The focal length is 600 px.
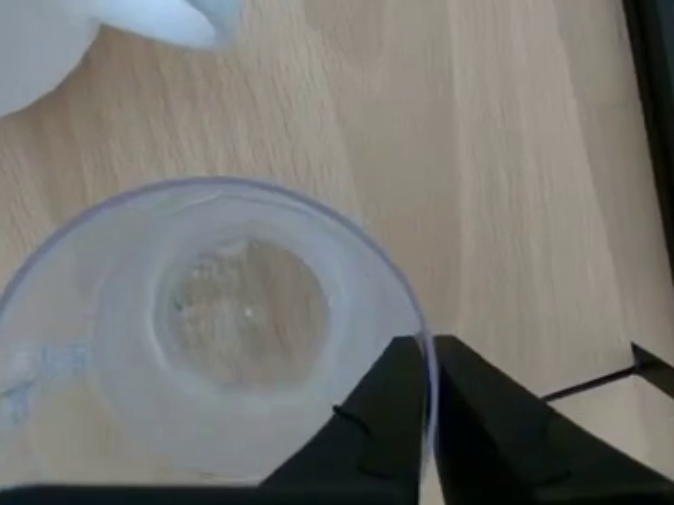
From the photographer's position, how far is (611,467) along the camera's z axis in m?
0.06

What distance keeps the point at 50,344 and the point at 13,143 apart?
5.6 centimetres

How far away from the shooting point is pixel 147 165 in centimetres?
16.8

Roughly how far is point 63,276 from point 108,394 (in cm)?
3.6

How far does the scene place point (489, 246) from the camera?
0.18m

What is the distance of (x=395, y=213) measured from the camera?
0.571ft

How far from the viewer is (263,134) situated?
0.17m

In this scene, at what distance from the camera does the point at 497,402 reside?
0.07m

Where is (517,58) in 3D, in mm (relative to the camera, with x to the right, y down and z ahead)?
(52, -56, 171)

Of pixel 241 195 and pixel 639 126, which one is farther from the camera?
pixel 639 126

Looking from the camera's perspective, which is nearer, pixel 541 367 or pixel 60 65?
pixel 60 65

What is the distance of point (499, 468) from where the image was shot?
0.211 ft

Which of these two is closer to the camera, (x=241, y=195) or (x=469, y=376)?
(x=469, y=376)

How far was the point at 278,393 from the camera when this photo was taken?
177mm

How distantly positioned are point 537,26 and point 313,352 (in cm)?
11.5

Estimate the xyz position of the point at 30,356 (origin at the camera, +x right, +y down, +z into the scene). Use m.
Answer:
(-0.086, 0.029, 0.171)

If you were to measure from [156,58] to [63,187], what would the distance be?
0.04m
